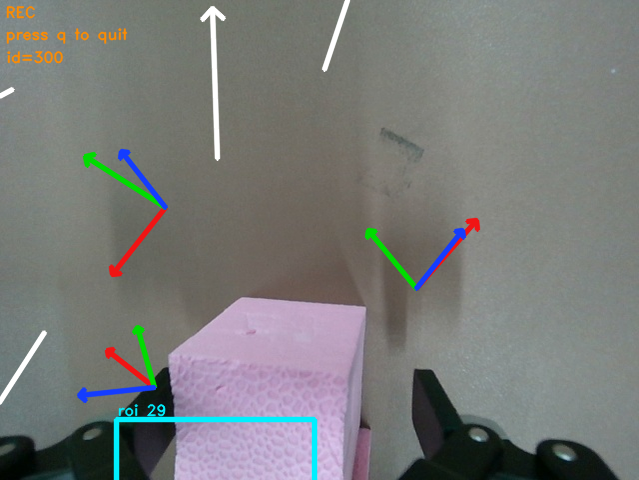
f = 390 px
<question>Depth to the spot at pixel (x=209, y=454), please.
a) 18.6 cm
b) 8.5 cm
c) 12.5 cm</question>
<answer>c</answer>
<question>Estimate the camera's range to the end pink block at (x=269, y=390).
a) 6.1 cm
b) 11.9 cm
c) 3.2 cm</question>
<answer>b</answer>
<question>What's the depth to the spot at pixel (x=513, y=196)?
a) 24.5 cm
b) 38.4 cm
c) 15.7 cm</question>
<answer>c</answer>
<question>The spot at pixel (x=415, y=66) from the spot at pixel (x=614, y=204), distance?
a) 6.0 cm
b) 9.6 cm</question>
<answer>b</answer>
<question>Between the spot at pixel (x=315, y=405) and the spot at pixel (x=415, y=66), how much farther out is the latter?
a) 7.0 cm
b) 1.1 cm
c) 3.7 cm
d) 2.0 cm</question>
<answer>c</answer>
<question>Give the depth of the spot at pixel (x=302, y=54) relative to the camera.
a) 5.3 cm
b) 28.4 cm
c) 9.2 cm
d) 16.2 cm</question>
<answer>d</answer>
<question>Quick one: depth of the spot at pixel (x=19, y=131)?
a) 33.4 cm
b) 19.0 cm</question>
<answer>b</answer>
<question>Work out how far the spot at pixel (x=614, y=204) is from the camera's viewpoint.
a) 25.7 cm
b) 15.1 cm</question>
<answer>b</answer>
